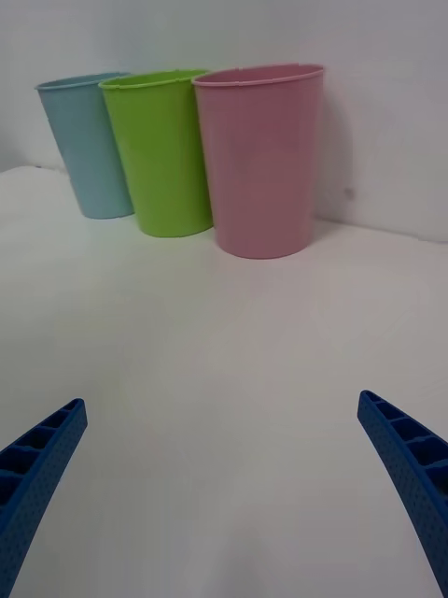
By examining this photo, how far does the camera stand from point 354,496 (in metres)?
0.25

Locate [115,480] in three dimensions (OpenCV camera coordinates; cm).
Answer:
(-8.0, 13.7, 27.8)

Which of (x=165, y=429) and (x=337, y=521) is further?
(x=165, y=429)

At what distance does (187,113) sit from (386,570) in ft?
1.70

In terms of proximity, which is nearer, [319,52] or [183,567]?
[183,567]

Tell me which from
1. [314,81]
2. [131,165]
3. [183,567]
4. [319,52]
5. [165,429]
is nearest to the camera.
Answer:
[183,567]

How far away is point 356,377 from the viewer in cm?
33.8

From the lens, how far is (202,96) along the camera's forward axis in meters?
0.42

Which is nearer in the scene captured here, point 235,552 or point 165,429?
point 235,552

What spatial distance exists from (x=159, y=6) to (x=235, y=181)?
1.138 feet

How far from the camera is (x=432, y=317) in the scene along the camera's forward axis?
39.3 centimetres

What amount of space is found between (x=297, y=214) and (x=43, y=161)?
803mm

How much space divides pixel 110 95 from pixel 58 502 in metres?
0.48

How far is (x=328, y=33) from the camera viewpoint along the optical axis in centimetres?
46.0

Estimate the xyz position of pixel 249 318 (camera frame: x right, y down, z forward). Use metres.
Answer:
(0.034, 0.019, 0.420)

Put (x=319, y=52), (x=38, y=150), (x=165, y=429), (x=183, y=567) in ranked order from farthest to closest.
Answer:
(x=38, y=150)
(x=319, y=52)
(x=165, y=429)
(x=183, y=567)

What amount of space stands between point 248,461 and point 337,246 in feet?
1.16

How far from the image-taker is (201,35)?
1.814ft

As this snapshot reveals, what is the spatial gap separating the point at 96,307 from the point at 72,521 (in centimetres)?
25.8

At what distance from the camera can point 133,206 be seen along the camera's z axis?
2.017 ft

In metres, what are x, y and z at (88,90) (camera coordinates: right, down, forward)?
(-0.200, -0.322, 0.551)

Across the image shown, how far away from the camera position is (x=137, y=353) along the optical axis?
1.275ft

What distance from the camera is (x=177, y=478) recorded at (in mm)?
276
